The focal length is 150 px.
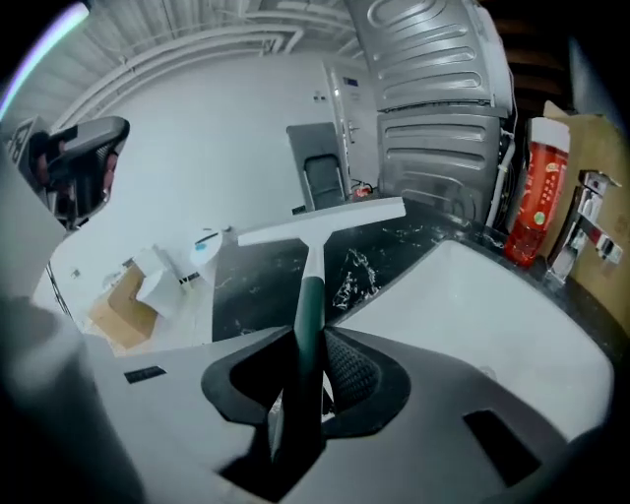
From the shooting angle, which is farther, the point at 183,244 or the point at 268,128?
the point at 183,244

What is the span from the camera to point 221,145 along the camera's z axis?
1.27 meters

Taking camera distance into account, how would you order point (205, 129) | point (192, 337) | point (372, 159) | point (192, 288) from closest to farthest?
1. point (205, 129)
2. point (192, 337)
3. point (192, 288)
4. point (372, 159)

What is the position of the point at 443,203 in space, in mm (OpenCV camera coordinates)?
(513, -193, 460)

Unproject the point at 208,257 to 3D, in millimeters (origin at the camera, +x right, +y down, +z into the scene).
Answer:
(-981, 47, 1232)

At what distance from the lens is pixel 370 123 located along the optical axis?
1.85 meters

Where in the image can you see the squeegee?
(318,227)

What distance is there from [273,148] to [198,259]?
148.2 cm

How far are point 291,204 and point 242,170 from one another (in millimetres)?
761

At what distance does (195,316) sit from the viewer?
157.6 centimetres

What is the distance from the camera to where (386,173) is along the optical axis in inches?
25.30

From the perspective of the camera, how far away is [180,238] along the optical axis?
1509 millimetres

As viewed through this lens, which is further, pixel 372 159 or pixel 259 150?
pixel 372 159

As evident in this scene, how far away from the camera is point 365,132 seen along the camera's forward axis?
1906mm

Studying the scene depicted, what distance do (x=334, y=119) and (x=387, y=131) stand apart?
1.75 meters

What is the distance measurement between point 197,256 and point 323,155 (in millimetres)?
1846

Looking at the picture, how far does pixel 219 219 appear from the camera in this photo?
162.4cm

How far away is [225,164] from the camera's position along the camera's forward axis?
4.558 feet
